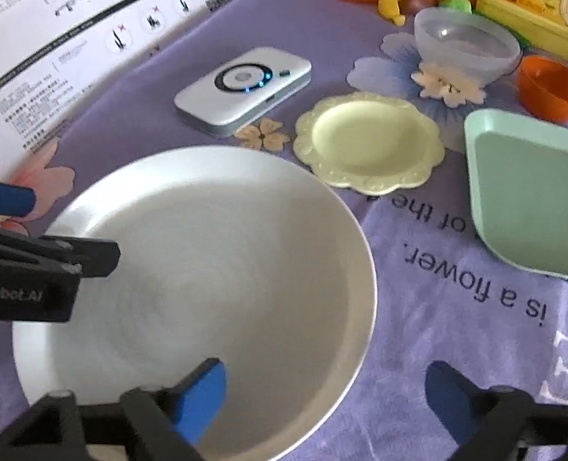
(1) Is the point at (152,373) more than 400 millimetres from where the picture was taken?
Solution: no
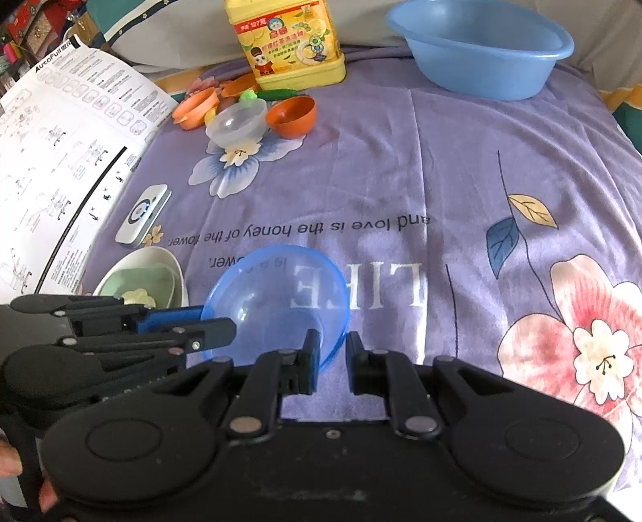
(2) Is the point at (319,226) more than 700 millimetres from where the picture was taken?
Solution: no
